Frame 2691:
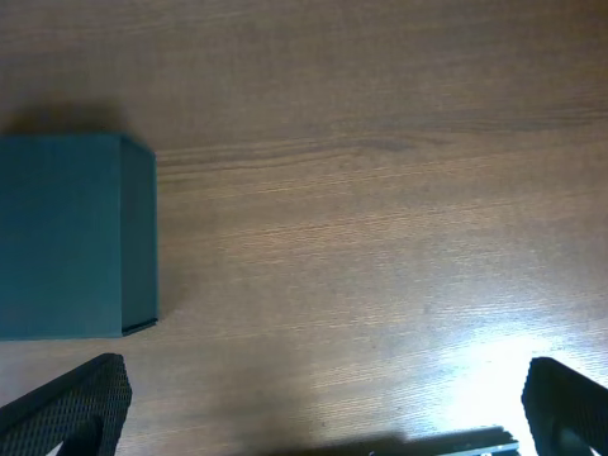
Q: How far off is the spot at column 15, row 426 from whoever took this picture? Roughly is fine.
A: It's roughly 7 centimetres from the lens.
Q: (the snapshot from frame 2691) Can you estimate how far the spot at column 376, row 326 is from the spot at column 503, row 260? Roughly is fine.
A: Estimated: 16 centimetres.
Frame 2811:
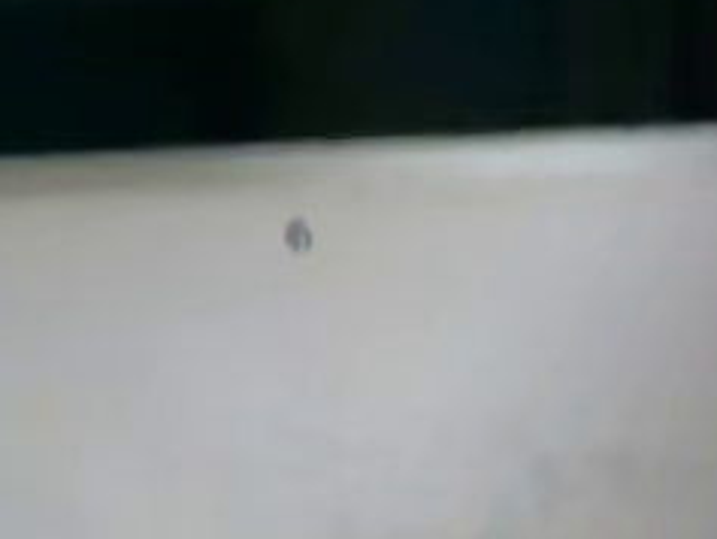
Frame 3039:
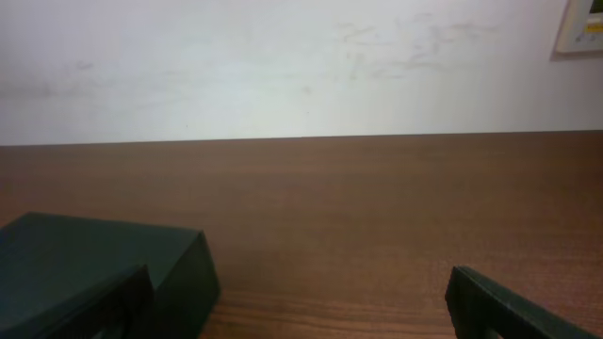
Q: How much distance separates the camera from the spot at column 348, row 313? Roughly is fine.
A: Depth: 28 centimetres.
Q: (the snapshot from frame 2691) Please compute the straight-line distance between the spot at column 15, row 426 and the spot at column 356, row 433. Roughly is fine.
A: I get 43 centimetres.
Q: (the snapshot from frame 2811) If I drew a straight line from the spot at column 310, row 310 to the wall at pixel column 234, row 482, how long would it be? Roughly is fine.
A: Looks like 12 centimetres.
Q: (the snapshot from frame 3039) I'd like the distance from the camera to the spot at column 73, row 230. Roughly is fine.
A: 28 centimetres.
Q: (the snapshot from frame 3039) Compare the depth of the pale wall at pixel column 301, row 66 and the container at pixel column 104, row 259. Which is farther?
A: The pale wall, it's more distant.
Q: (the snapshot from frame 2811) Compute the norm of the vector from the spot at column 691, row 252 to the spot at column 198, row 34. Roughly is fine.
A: About 35 centimetres, straight-line.
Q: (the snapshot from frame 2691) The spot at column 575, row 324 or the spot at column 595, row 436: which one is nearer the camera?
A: That would be the spot at column 595, row 436.
